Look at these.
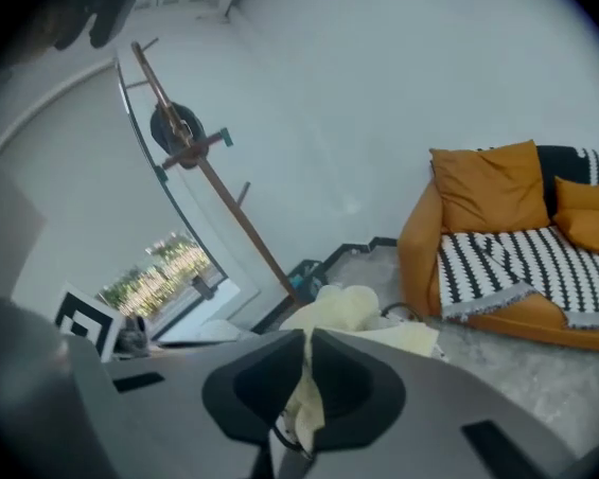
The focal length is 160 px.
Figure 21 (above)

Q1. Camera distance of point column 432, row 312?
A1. ~44 cm.

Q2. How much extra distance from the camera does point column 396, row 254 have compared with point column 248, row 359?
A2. ~102 cm.

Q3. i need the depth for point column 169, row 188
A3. ~69 cm.

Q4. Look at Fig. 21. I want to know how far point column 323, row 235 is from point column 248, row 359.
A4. ~123 cm.

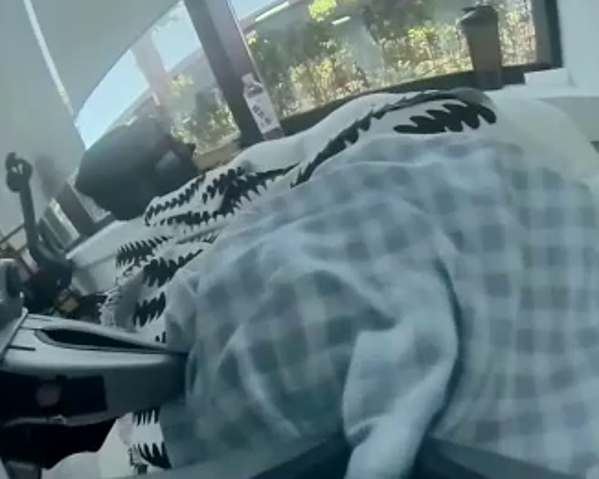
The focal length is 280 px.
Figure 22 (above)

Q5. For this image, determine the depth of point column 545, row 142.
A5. ~22 cm.

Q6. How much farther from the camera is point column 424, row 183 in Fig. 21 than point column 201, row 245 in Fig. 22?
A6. 32 cm.

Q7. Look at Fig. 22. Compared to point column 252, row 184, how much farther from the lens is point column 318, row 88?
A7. ~39 cm.

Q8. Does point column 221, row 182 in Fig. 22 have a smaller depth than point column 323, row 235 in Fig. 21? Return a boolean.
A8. True

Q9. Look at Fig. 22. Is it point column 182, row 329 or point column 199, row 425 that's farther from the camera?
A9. Point column 182, row 329.

